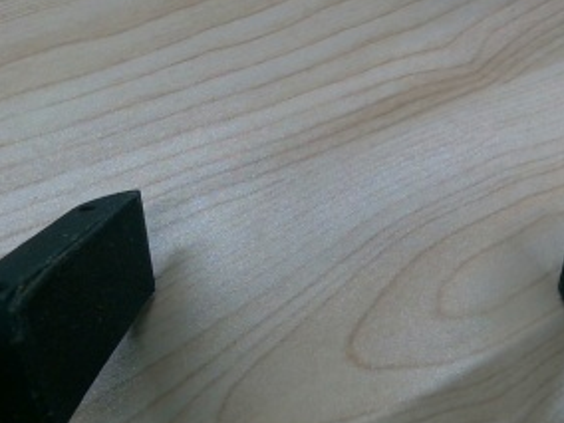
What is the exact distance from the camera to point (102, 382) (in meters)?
0.092

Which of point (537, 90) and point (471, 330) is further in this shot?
point (537, 90)

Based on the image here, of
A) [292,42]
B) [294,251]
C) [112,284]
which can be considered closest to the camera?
[112,284]

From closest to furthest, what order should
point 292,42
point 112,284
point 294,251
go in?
point 112,284 → point 294,251 → point 292,42

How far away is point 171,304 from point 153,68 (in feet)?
0.221

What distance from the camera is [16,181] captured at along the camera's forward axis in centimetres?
11.2

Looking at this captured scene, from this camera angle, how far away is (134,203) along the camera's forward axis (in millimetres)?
81

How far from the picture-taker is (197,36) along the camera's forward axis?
128 mm

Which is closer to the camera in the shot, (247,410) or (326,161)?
(247,410)

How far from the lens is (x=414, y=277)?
0.095 meters

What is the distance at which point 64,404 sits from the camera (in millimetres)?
64

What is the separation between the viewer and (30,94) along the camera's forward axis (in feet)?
0.403

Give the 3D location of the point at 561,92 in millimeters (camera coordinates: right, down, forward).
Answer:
(77, -33, 112)

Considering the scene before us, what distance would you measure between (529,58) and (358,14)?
0.051m

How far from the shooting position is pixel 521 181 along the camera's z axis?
102 millimetres

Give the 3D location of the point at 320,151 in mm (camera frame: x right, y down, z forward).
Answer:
(10, -15, 109)

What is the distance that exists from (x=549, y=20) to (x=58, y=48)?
14.6cm

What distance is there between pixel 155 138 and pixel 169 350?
0.176 feet

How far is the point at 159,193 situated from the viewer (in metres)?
0.108

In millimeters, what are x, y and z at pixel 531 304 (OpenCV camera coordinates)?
(55, 21, 90)

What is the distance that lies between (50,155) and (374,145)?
83mm

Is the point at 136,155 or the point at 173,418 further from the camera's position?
the point at 136,155

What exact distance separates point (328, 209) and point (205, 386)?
0.154 feet
